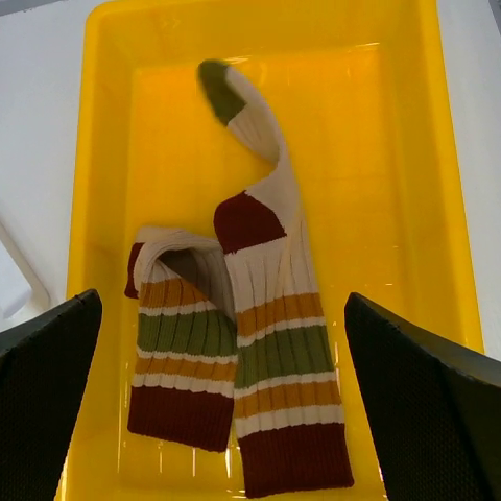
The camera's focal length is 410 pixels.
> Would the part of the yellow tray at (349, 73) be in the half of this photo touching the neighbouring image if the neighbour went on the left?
no
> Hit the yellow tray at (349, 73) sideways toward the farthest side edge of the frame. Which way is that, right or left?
left
